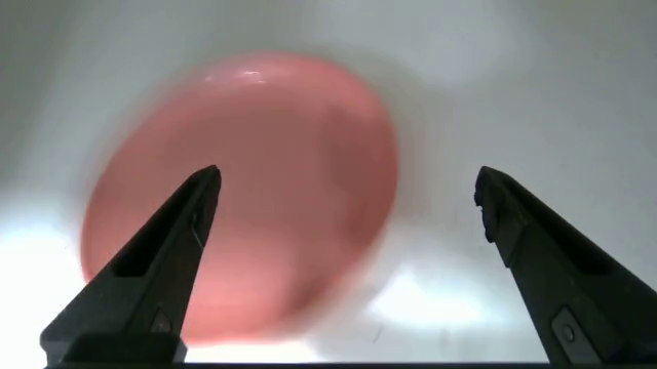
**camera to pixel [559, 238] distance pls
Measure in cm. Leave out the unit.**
8.3

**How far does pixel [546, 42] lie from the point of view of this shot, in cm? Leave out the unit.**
18.3

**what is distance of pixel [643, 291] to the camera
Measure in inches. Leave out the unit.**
2.7

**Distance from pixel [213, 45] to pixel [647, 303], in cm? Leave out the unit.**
25.4

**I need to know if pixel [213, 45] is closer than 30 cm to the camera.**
yes

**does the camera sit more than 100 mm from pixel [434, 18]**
yes

